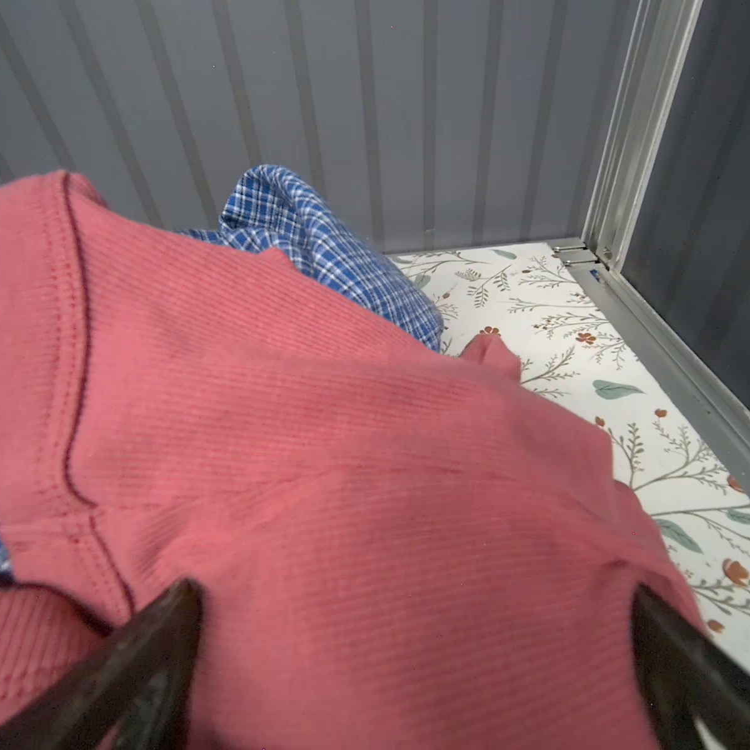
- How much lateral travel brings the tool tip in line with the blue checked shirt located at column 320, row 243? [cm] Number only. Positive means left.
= +2.8
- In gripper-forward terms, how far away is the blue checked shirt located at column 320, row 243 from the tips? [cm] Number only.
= 7.8
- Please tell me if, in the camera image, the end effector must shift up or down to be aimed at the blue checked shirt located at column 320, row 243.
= up
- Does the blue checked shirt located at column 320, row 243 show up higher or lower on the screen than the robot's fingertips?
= higher
